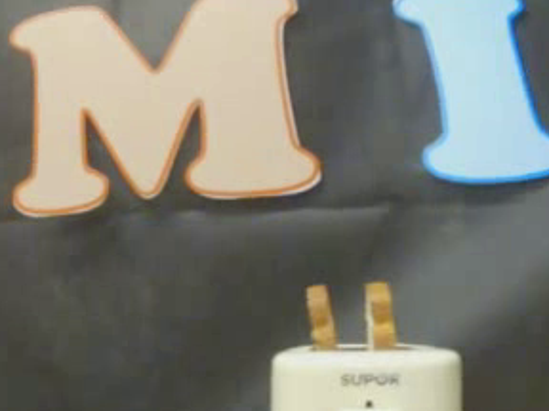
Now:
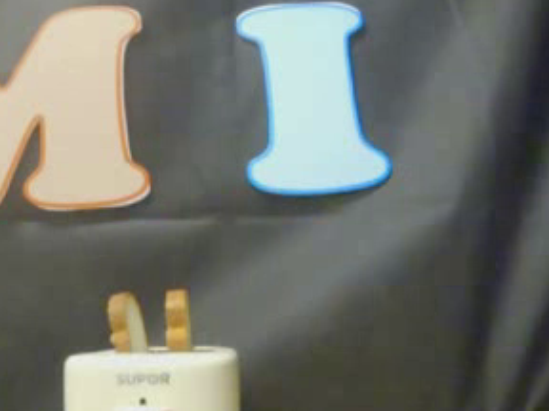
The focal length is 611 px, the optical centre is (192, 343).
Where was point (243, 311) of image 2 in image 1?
[426, 305]
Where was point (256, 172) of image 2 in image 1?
[432, 159]
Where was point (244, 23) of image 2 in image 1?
[403, 5]
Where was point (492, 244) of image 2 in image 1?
out of view
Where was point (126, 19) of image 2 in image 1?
[281, 1]
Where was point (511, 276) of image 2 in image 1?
out of view
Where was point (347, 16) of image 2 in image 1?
out of view
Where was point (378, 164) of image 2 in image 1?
out of view
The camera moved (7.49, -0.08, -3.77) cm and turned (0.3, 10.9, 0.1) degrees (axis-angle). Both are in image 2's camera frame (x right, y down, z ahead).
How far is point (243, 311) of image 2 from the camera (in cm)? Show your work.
In image 1: (426, 305)
Lens distortion: too large to triangulate
Estimated depth: about 73.8 cm
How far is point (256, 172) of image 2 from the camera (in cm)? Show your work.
In image 1: (432, 159)
Lens distortion: too large to triangulate
Estimated depth: about 73.0 cm
